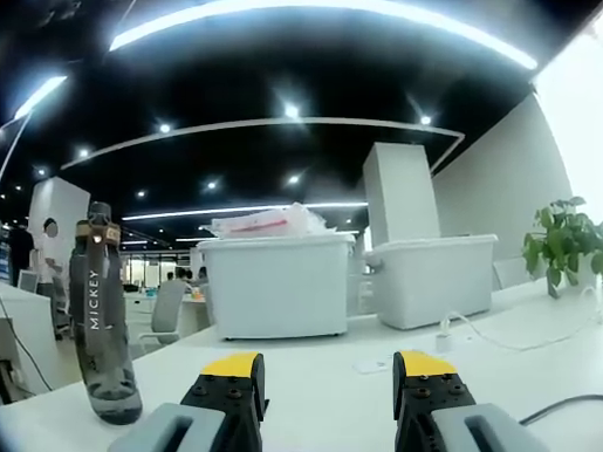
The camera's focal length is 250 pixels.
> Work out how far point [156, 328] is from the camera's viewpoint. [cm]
About 151.2 cm.
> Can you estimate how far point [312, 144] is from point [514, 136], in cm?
About 282.4 cm.
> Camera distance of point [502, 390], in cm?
About 16.3 cm.
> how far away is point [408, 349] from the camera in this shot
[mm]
About 422 mm.
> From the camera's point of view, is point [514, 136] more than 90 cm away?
Yes.
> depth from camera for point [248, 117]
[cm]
About 290.7 cm.
